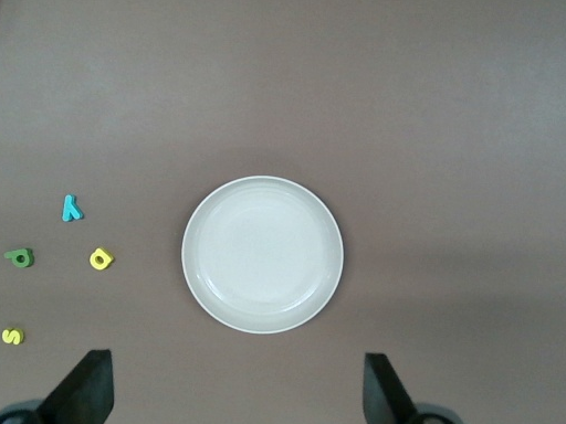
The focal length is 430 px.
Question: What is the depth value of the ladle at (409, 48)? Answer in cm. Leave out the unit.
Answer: can't see any ladle

Question: At what distance from the camera does the spot at (253, 414) appear? Answer in cm. Leave out the unit.
Answer: 58.0

Question: Point to a beige plate, then give the depth in cm.
Answer: (262, 253), 54.4 cm

Question: Any idea how far the spot at (202, 275) is from the spot at (464, 391)? Answer in cm. Leave out the unit.
Answer: 37.7

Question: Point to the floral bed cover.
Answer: not found

